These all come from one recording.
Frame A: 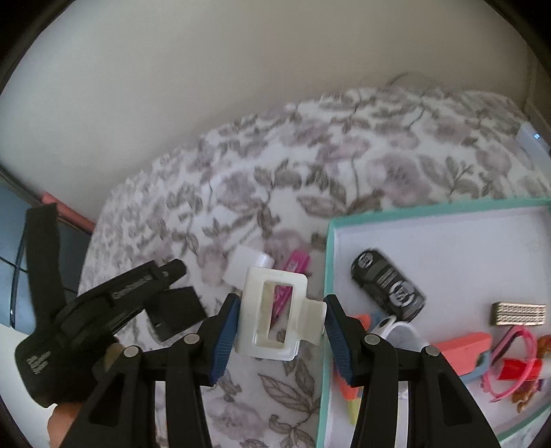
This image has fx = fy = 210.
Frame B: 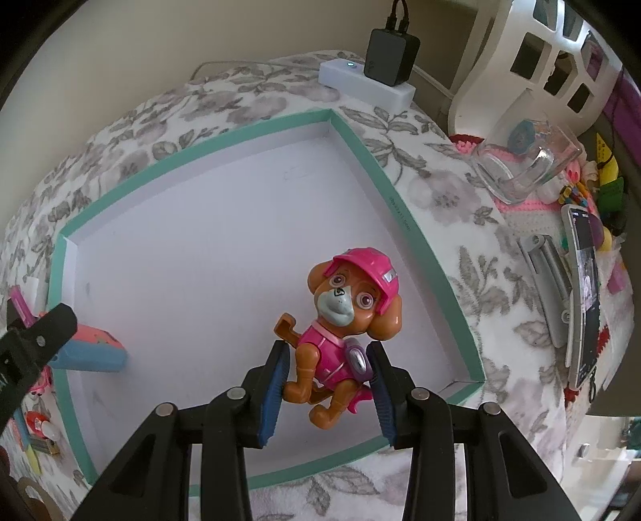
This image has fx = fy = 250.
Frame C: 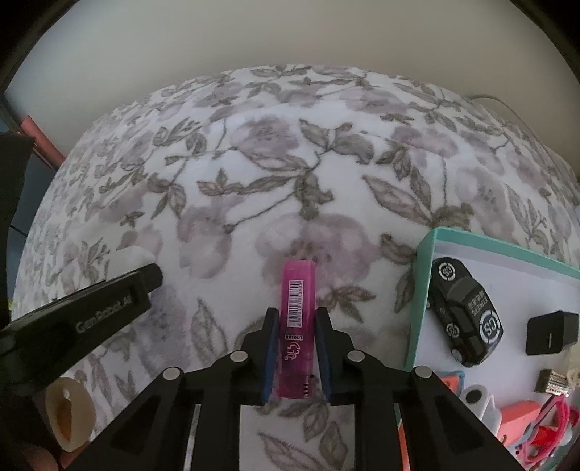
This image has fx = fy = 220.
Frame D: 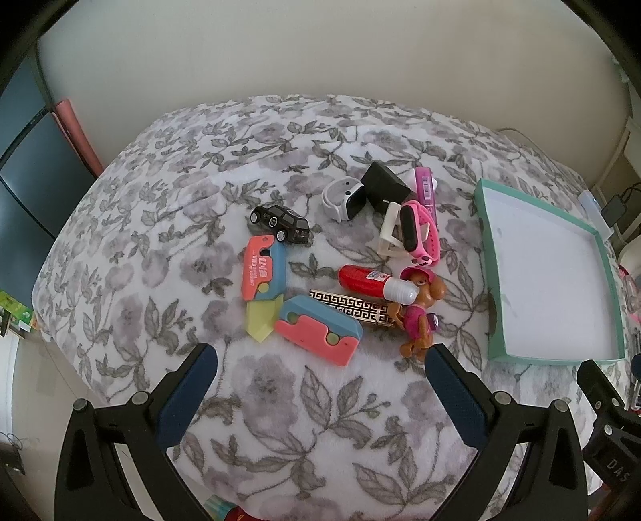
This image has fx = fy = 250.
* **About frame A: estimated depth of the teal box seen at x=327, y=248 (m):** 0.176
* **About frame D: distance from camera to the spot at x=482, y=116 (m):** 0.394
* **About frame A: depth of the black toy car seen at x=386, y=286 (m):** 0.145
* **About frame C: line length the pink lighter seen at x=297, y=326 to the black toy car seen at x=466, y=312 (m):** 0.095
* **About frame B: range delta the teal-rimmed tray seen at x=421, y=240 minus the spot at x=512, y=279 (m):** -0.024
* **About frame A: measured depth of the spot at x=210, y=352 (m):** 0.070
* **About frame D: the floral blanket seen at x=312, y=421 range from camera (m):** 0.185
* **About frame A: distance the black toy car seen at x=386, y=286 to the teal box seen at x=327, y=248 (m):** 0.059
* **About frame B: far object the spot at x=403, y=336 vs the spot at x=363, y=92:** spot at x=363, y=92
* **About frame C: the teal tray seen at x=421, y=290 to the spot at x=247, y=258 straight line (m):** 0.113
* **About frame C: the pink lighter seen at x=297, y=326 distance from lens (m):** 0.116
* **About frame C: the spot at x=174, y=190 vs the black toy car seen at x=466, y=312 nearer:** black toy car seen at x=466, y=312
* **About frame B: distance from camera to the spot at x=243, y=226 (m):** 0.166
